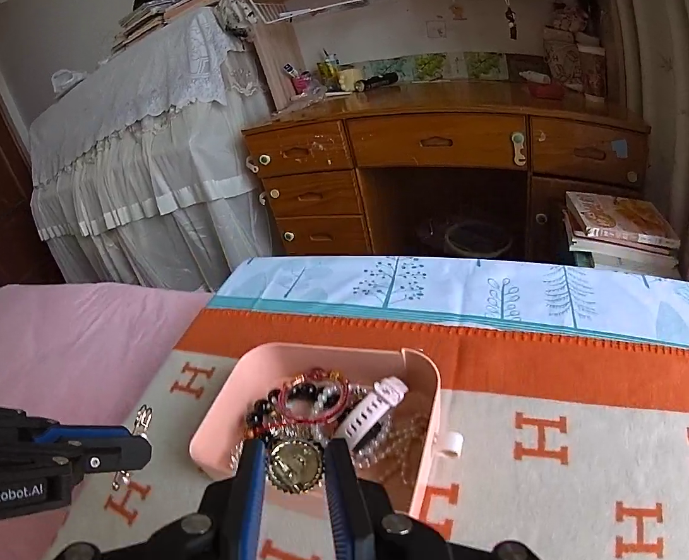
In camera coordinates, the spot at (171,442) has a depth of 318mm.
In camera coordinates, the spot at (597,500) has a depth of 200mm.
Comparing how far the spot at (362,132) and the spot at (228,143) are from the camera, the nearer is the spot at (362,132).
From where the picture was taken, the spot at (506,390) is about 298mm away.
